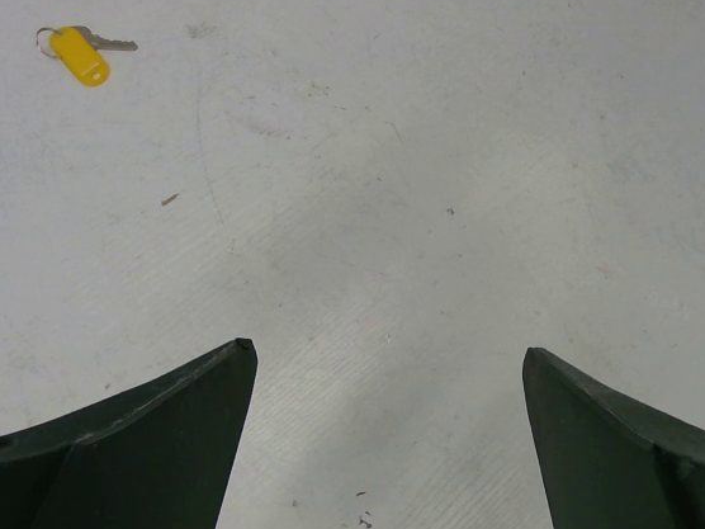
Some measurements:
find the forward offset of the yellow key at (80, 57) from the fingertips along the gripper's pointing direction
10.2 inches.

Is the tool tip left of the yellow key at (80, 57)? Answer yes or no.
No.

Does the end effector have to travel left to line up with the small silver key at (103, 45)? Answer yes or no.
Yes.

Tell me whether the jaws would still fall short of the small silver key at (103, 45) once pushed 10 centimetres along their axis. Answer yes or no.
Yes.

